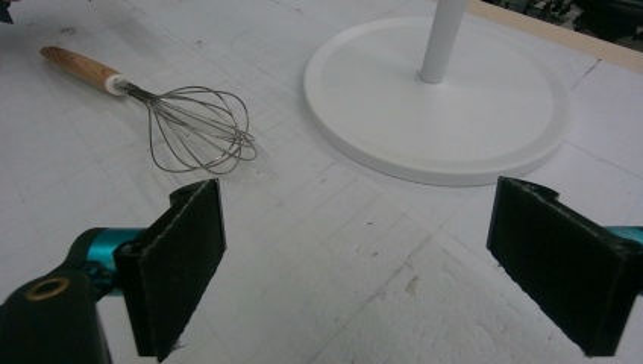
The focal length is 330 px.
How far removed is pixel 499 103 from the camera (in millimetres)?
241

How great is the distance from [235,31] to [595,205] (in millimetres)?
343

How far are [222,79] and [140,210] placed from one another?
14.1 cm

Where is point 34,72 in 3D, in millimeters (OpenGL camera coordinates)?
(-268, 102, -305)

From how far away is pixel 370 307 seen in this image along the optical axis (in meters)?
0.160

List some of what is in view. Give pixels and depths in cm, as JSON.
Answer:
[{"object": "whisk", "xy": [190, 126], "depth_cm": 25.0}]

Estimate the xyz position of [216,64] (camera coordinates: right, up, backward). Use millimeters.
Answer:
(-97, 109, -305)

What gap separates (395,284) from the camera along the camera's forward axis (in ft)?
0.549

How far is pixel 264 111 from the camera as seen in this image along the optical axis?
0.259 meters

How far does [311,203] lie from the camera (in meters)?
0.201

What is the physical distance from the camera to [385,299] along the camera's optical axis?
0.163 metres

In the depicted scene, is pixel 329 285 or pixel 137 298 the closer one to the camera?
pixel 137 298

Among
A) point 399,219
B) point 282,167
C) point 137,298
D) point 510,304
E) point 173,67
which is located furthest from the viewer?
point 173,67

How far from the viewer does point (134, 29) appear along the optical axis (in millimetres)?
355

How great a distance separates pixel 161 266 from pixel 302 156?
0.165m

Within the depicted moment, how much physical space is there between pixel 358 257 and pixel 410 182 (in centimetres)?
6.3

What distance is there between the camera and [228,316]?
159mm
